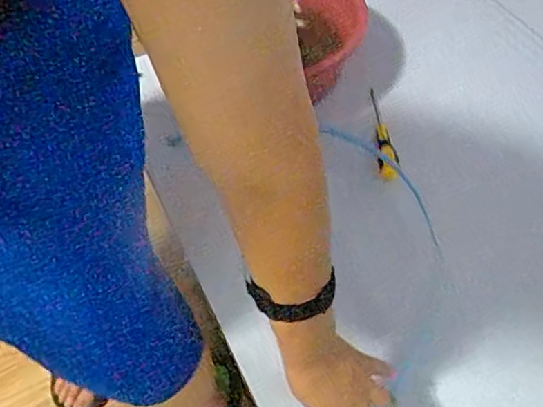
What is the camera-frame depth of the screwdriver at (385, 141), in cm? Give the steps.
Edge pixels: (373, 89), (383, 179)
Physical span across the line of sight ≈ 15.4 cm
Span in pixels = sqrt((383 - 373)^2 + (179 - 89)^2) = 91 px
Focal length ≈ 530 px
Depth = focal length * physical span / span in pixels = 530 * 15.4 / 91 = 89.7 cm
